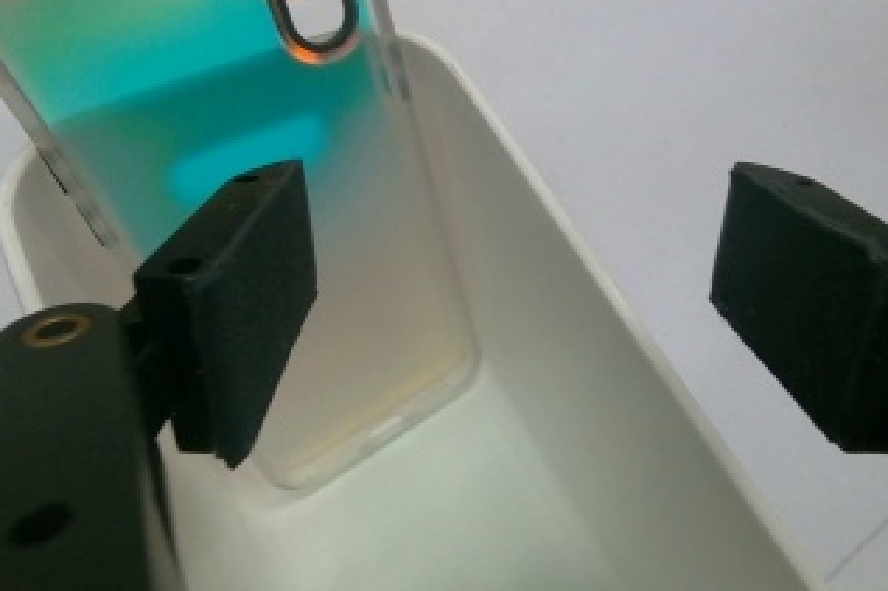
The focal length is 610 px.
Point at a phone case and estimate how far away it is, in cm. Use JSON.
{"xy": [169, 88], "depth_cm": 12.1}
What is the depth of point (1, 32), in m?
0.101
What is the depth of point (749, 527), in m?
0.111
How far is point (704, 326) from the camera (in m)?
0.225
